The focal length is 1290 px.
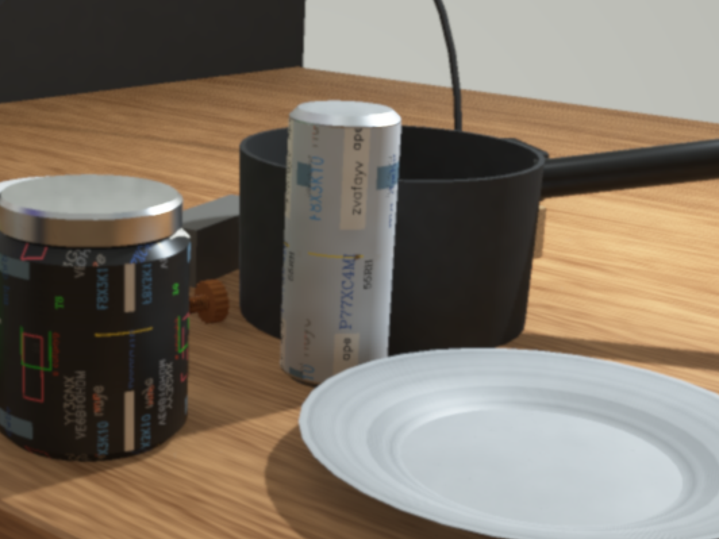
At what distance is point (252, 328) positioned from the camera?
27.91 inches

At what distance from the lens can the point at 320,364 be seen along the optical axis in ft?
2.03

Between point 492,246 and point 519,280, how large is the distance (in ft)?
0.12

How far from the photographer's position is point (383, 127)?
595 millimetres

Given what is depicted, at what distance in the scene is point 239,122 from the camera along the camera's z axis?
135.4 cm

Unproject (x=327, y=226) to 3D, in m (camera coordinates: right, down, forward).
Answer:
(-0.015, -0.020, 0.601)

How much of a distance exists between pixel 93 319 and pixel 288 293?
5.30 inches

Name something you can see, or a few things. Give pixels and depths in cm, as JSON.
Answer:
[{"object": "plate", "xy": [550, 447], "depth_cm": 56.6}, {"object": "can", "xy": [338, 237], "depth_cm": 60.2}, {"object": "pot", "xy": [491, 220], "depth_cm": 67.0}]

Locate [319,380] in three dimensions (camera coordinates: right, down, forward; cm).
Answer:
(-1.9, 5.3, 62.2)

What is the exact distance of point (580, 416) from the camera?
1.973ft

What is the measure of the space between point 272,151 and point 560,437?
279 mm

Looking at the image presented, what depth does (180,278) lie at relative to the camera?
535 millimetres

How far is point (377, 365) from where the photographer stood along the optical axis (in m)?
0.61

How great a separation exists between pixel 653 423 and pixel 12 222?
29.4 centimetres

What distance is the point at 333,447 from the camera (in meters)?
0.52
